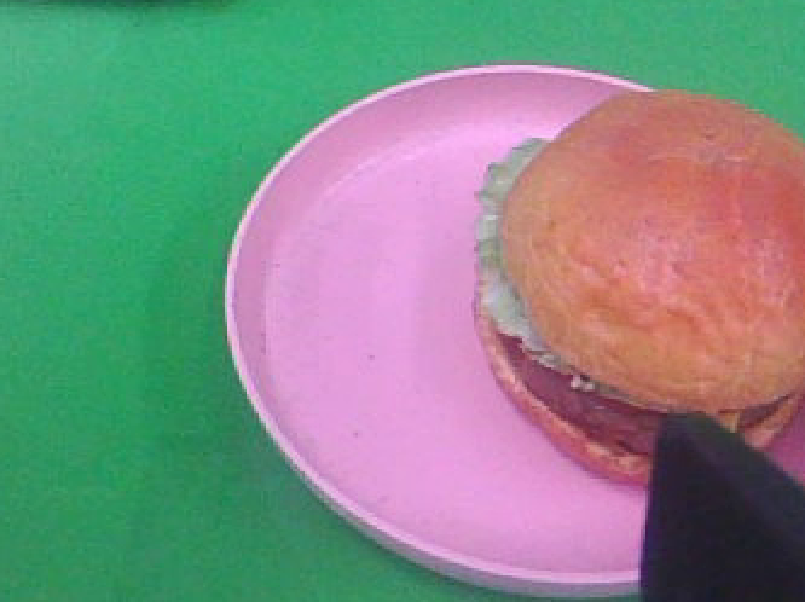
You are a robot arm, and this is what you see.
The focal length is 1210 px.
**Question:** If I slice the image with a vertical cut through the gripper, which piece, right or left, would contain the burger? Return JSON.
**Answer:** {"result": "right"}

**Question:** Which way should the burger slide to get farther from the centre of the photo, right or left? Return JSON.
**Answer:** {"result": "right"}

